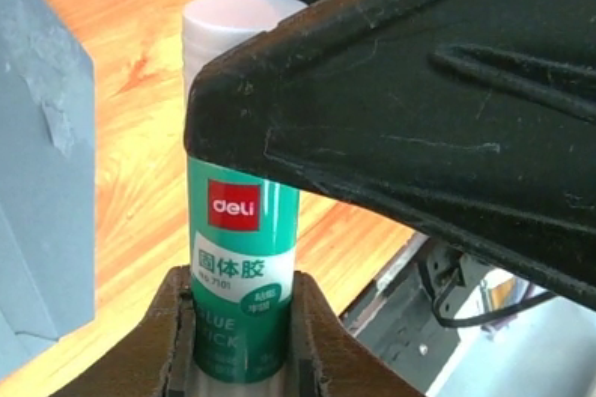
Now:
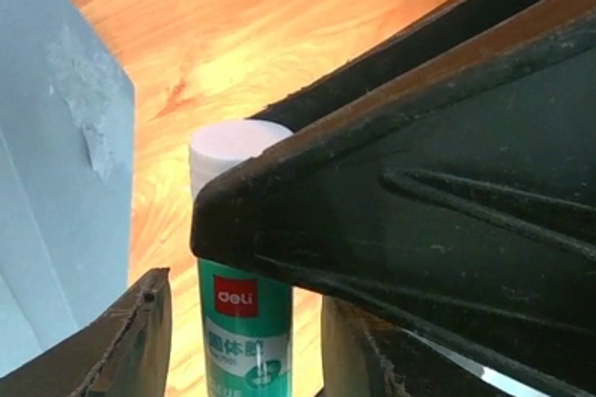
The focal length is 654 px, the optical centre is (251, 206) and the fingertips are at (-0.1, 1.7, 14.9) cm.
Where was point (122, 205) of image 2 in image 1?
[86, 182]
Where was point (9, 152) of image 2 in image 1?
out of view
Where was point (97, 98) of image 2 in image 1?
[55, 74]
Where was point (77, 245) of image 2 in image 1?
[42, 224]
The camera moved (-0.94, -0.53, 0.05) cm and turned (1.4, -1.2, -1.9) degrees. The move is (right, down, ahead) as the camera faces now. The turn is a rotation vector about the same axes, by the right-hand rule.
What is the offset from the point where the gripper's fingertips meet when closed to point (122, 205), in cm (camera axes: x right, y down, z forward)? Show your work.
Same point in image 1: (86, 182)
Lens distortion: small
Corrected for the turn = (86, 182) rotated by (-1.4, 1.2, 1.9) degrees = (101, 193)
Shift in x = 101 - 122 = -21 px
Pixels from centre = 101 - 251 = -150 px
Depth = (focal length * move right - pixels from centre * move ahead) / shift = (654 * (-0.94) - (-150) * 0.05) / (-21) = (-614.76 - (-7.5)) / (-21) = -607.26 / (-21) = 28.9 cm
Right of the camera = (x - centre x) * depth / focal length = (122 - 251) * 28.9 / 654 = -5.7 cm
Down from the camera = (y - centre y) * depth / focal length = (205 - 206) * 28.9 / 654 = 0.0 cm
From the fingertips = (right, down, depth) - fingertips = (-5.7, 0.0, 28.9) - (-0.1, 1.7, 14.9) = (-5.6, -1.7, 14.0) cm
Between the fingers? no
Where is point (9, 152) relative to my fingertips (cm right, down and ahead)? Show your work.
Same point in image 1: out of view, so can't triangulate
Depth by eye: about 26.2 cm
Right of the camera = (x - centre x) * depth / focal length = (9 - 251) * 26.2 / 654 = -9.7 cm
Down from the camera = (y - centre y) * depth / focal length = (152 - 206) * 26.2 / 654 = -2.2 cm
From the fingertips = (right, down, depth) - fingertips = (-9.7, -2.2, 26.2) - (-0.1, 1.7, 14.9) = (-9.6, -3.9, 11.3) cm
Between the fingers? no
